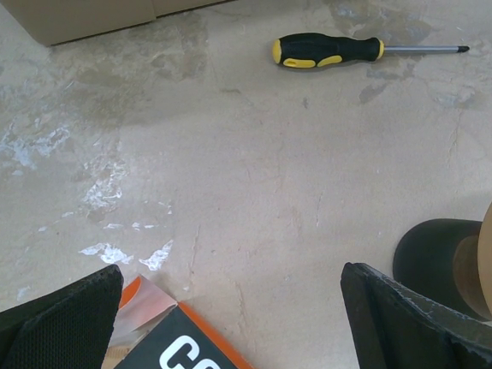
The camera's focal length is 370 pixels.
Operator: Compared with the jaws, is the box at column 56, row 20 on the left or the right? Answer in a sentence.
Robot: The lateral correction needed for the box at column 56, row 20 is to the left.
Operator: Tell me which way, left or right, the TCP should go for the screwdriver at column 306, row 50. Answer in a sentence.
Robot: Relative to the end effector, the screwdriver at column 306, row 50 falls on the right.
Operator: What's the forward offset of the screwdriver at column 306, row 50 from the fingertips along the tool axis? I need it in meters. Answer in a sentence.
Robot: The approach-axis offset between the TCP and the screwdriver at column 306, row 50 is 0.237 meters.
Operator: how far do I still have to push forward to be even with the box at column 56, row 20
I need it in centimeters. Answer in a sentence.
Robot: The forward distance from the fingertips along the tool axis to the box at column 56, row 20 is 22.8 centimeters.
